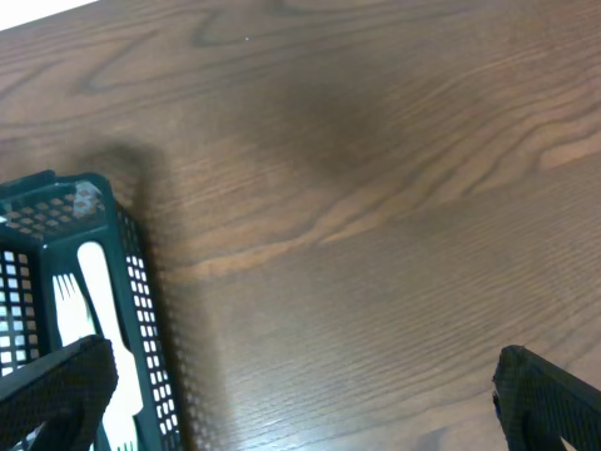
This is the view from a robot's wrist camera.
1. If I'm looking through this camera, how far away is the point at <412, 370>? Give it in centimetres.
About 35.0 cm.
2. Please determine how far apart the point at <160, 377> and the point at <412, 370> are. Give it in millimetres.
About 210 mm.
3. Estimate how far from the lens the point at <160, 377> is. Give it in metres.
About 0.324 m.
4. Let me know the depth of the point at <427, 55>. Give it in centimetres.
About 42.4 cm.
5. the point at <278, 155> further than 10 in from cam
Yes.
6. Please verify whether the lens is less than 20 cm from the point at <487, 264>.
No.
